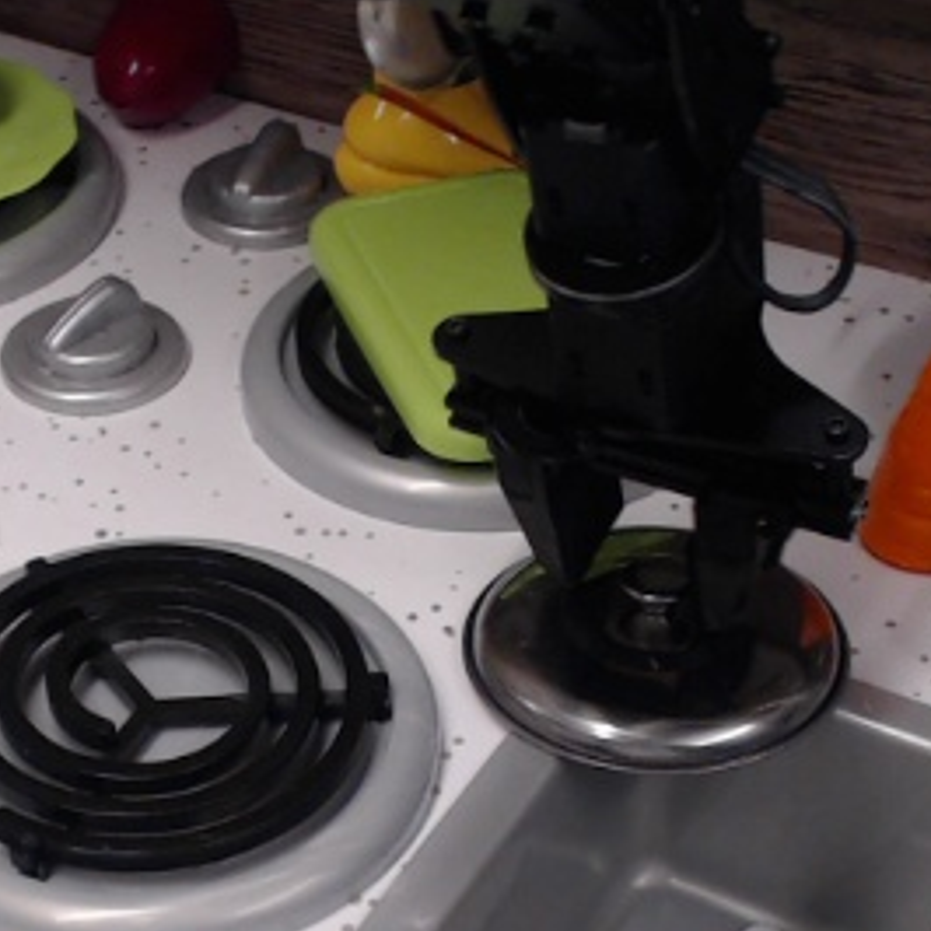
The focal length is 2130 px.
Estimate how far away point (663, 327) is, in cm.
43.2
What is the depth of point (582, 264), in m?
0.42
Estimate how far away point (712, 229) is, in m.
0.42
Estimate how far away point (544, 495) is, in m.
0.49
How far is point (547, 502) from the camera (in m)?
0.49
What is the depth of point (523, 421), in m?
0.48
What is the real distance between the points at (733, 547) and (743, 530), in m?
0.008
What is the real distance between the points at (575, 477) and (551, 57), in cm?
11.8
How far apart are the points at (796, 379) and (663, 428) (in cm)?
3.0
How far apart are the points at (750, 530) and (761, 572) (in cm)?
1.5
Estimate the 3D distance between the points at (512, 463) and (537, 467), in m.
0.007
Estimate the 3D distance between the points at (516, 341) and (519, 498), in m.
0.04
